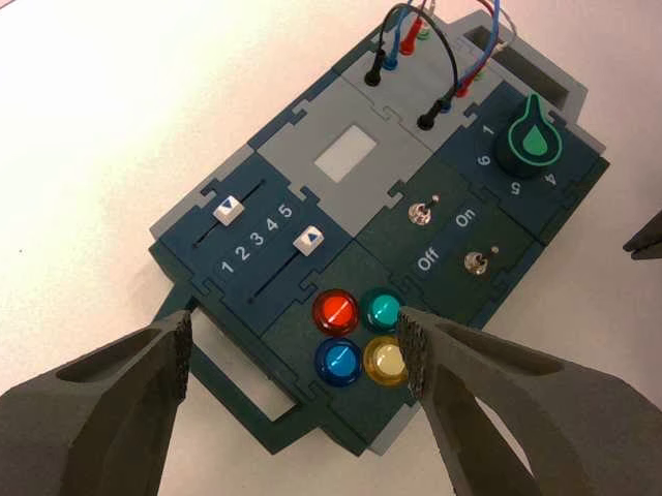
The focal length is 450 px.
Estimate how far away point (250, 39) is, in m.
0.461
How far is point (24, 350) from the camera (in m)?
0.365
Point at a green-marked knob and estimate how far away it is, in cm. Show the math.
Location: (530, 140)
Opposite edges: (510, 173), (548, 121)
Size in the image = √((548 − 510)² + (173 − 121)²) = 64 px
Physical size ≈ 5.2 cm
Distance = focal length × physical size ÷ size in the image = 450 × 5.2 ÷ 64 = 36.6 cm
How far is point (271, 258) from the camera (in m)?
0.324
